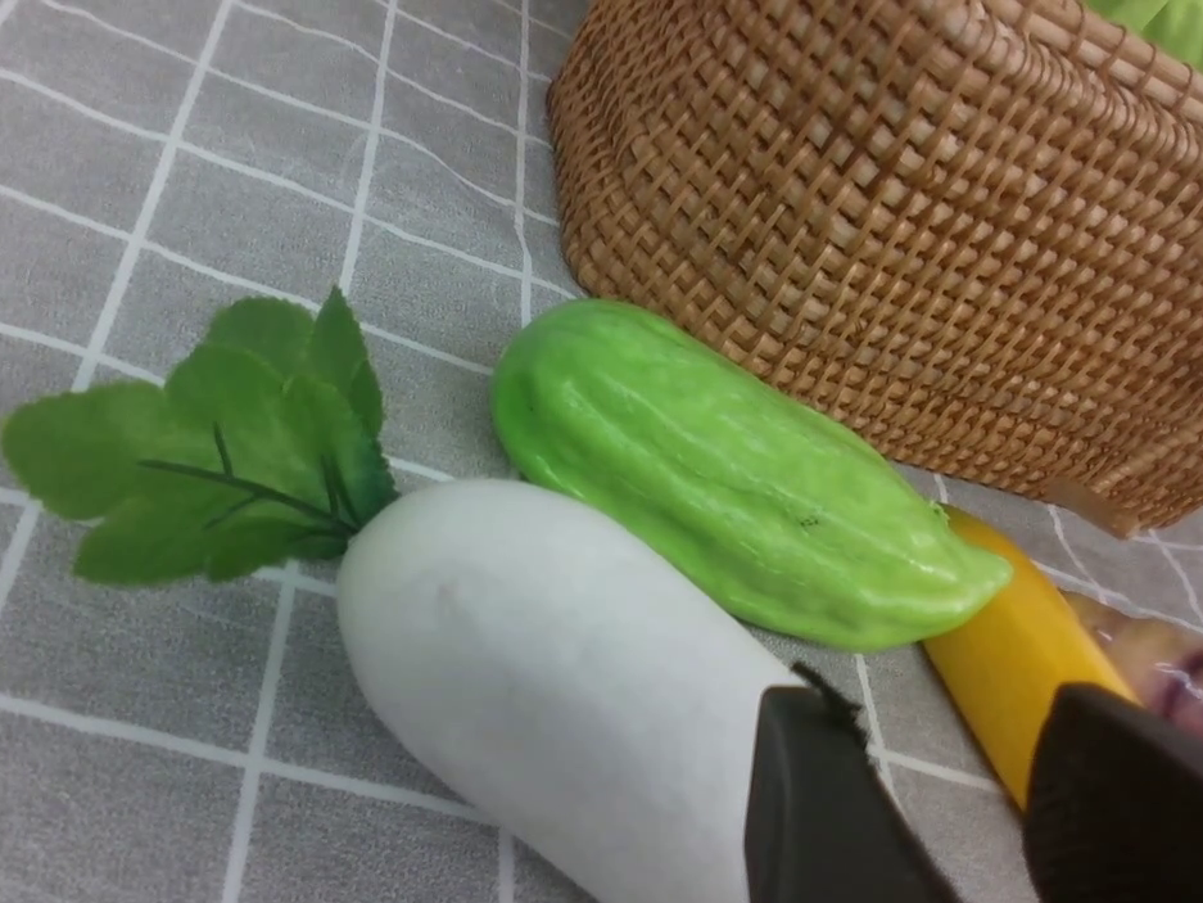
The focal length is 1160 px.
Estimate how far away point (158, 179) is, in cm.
29.3
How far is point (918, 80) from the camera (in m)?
0.27
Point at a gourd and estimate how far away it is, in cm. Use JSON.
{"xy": [640, 425], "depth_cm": 26.1}
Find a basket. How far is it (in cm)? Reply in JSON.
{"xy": [936, 197], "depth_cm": 28.9}
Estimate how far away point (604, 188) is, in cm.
35.0
